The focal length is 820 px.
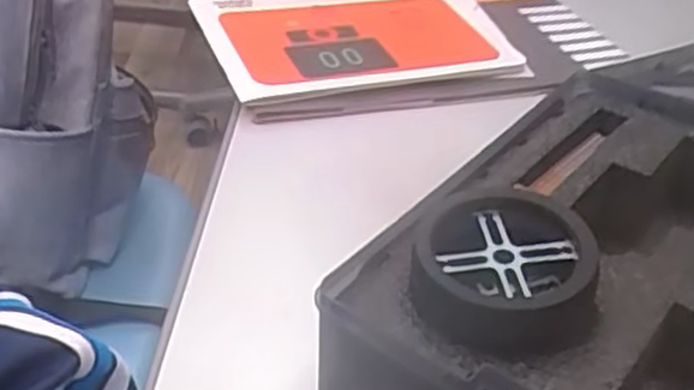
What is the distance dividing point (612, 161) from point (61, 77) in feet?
1.52

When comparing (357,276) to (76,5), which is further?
(76,5)

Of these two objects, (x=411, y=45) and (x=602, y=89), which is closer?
(x=602, y=89)

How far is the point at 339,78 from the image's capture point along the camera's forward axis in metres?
0.53

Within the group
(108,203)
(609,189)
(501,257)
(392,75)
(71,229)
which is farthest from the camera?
(108,203)

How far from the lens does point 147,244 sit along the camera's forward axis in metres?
0.77

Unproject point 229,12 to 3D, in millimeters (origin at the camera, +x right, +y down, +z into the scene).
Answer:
(-86, -135, 602)

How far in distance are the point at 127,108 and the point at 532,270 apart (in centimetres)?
50.8

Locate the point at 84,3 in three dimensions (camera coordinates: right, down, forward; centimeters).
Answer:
(-20.4, -14.9, 63.6)

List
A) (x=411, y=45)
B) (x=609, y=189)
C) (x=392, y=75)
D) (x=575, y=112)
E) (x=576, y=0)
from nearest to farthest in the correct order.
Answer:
(x=609, y=189), (x=575, y=112), (x=392, y=75), (x=411, y=45), (x=576, y=0)

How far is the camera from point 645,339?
28.8cm

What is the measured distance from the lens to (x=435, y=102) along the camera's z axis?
1.791ft

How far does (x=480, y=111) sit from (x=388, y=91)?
2.64 inches

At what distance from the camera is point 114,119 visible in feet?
2.34

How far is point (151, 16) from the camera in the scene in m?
1.85

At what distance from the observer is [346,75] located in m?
0.54

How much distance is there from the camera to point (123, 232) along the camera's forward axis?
0.79 metres

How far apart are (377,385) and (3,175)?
46.5 cm

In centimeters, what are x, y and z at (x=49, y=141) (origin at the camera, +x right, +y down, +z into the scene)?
(-23.5, -4.3, 65.3)

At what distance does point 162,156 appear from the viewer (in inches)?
53.47

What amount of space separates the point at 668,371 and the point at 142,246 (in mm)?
557

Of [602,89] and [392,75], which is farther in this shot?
[392,75]

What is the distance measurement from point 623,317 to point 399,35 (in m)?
0.37
